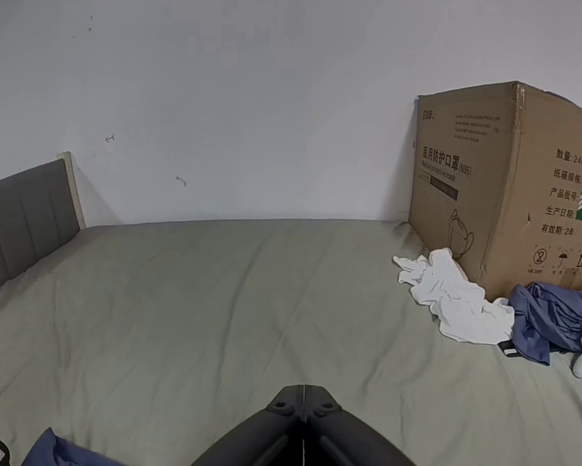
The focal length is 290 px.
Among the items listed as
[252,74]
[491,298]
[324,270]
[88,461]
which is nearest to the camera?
[88,461]

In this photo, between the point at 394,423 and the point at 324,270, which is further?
the point at 324,270

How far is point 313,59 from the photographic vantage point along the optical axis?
96.4 centimetres

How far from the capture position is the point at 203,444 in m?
0.305

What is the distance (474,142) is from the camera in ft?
1.939

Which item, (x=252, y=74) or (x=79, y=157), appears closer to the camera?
(x=252, y=74)

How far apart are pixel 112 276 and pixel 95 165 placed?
0.717 metres

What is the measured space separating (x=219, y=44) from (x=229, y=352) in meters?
1.058

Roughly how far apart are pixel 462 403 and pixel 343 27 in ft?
3.812

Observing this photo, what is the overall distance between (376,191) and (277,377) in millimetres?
883

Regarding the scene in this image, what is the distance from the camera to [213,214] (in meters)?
1.206

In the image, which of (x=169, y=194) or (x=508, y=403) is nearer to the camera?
(x=508, y=403)

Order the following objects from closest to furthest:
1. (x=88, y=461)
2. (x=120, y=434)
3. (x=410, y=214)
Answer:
(x=88, y=461), (x=120, y=434), (x=410, y=214)

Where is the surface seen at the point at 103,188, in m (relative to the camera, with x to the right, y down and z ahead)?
(-0.874, -0.230, 1.193)

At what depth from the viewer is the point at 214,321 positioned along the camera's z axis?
0.555 meters

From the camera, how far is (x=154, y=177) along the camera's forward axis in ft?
3.825

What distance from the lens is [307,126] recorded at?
105.7 centimetres

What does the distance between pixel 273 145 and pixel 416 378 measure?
3.052ft

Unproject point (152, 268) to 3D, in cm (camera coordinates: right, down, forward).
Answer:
(-39.9, 9.5, 78.3)

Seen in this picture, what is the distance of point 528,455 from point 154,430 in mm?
532

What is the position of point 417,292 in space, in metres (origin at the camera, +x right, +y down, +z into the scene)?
(0.289, 0.131, 0.619)

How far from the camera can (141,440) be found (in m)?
0.300

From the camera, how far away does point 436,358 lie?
43.5cm
